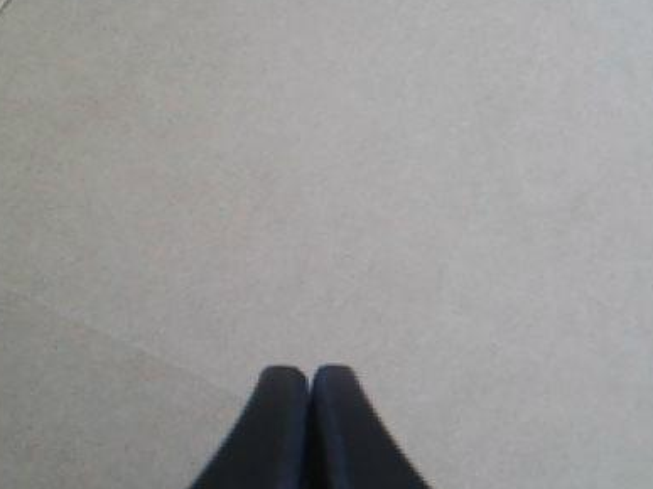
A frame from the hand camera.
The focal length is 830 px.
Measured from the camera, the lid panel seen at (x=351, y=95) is 29.9 cm away.
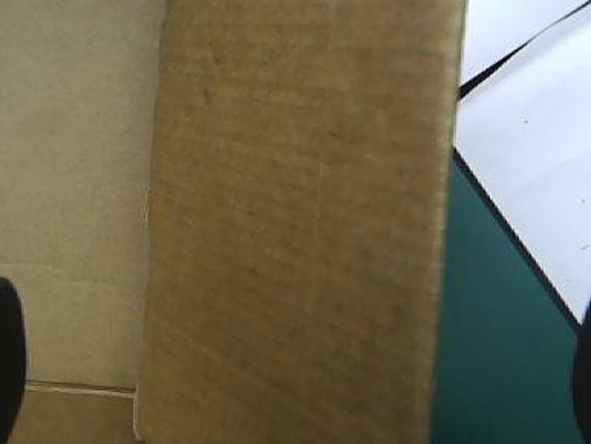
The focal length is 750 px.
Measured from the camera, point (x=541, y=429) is 25.2 cm away.
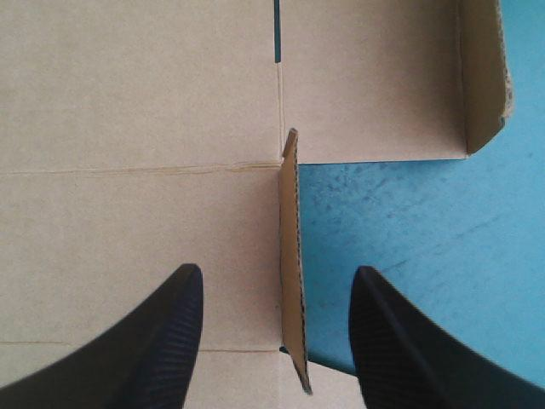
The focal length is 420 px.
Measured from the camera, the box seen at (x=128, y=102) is 25.4 cm away.
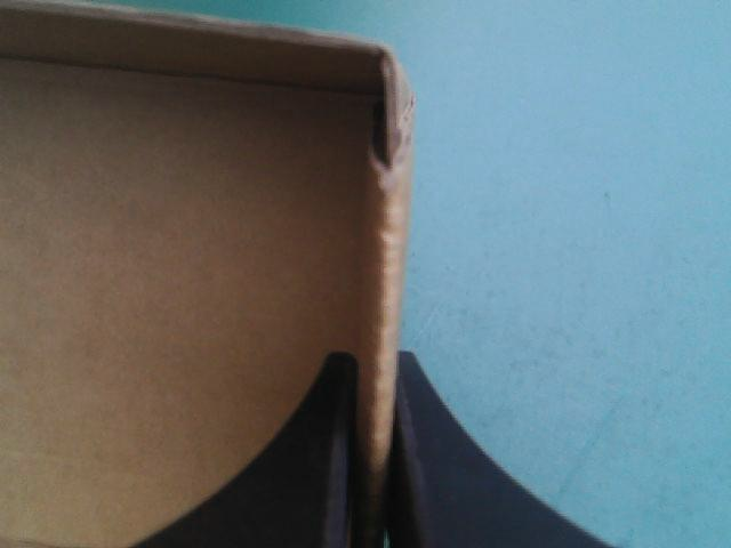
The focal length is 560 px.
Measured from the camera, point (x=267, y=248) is 14.8 cm away.
